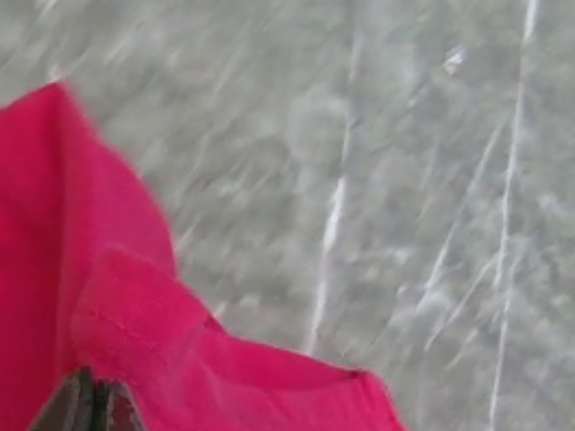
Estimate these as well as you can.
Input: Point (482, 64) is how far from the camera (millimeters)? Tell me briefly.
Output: Looks like 423 millimetres.
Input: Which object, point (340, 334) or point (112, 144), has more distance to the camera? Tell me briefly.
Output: It would be point (340, 334).
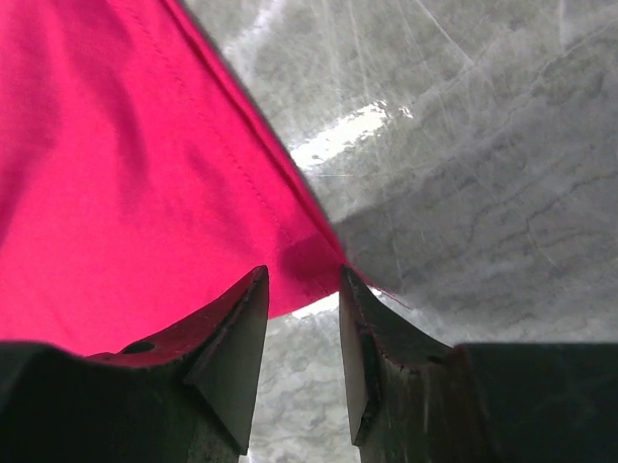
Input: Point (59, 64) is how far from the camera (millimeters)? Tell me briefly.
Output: Looks like 170 millimetres.
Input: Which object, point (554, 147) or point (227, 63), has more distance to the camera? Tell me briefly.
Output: It would be point (227, 63).
